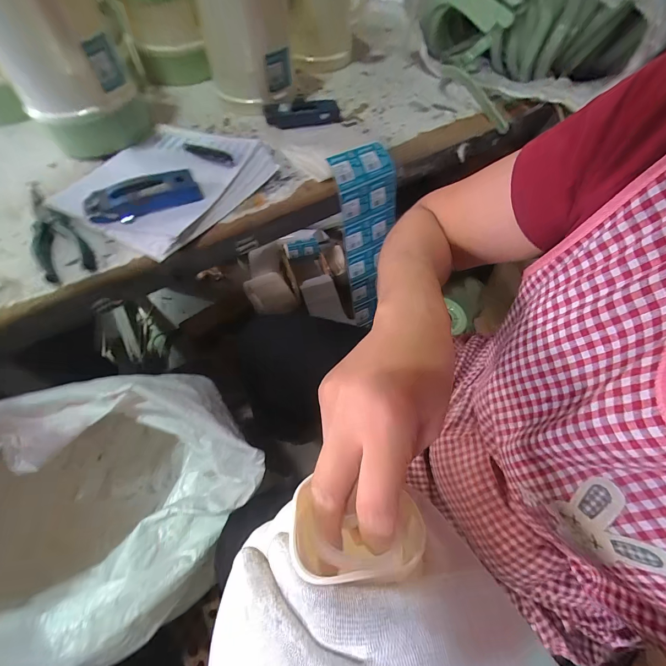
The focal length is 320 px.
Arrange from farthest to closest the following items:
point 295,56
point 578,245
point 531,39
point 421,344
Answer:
point 295,56 → point 531,39 → point 578,245 → point 421,344

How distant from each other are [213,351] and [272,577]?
0.99m

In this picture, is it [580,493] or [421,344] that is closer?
[421,344]

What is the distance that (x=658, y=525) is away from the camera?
182 mm

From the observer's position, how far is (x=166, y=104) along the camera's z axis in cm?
60.5

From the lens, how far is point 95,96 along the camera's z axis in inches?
17.75

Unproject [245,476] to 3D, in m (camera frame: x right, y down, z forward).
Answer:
(-0.125, 0.206, 0.460)

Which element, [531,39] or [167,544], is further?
[531,39]

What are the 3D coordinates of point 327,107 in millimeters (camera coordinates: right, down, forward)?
(-10, -402, 571)

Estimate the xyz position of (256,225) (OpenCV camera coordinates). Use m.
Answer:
(-0.108, -0.152, 0.455)

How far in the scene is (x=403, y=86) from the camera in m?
0.66

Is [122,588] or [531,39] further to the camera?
[531,39]

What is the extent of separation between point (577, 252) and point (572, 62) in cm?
57.0

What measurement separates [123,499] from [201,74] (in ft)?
2.66

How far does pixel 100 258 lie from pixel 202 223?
0.432 ft

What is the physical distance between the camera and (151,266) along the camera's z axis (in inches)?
15.83

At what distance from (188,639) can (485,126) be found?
3.867 ft

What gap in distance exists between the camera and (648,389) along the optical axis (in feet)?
0.54

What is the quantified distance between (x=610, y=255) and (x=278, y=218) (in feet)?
1.25

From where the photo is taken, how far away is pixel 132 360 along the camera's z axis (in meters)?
1.04

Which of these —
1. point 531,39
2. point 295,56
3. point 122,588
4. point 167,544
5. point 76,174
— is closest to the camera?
point 122,588

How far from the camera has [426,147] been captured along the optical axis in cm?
56.0

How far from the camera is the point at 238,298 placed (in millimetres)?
1161
